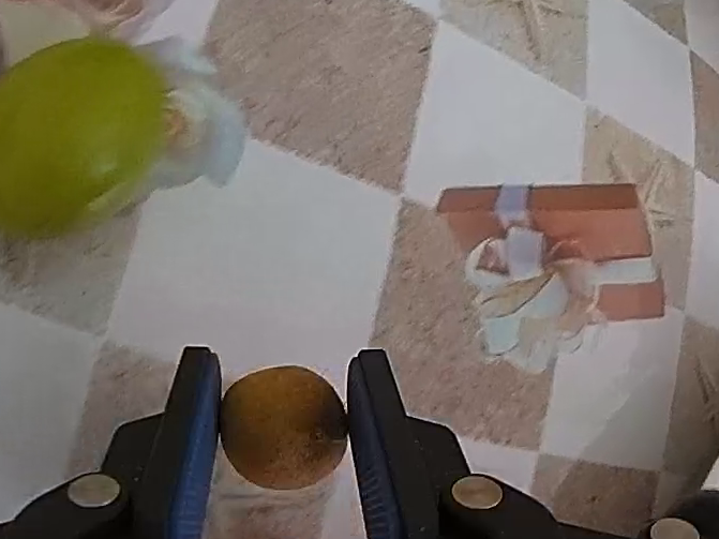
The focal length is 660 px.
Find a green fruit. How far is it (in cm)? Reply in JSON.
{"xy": [59, 147], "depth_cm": 12.3}
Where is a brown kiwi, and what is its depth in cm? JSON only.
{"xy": [285, 422], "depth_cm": 10.8}
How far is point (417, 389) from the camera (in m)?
0.170
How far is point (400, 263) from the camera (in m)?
0.177
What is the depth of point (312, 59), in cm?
18.3
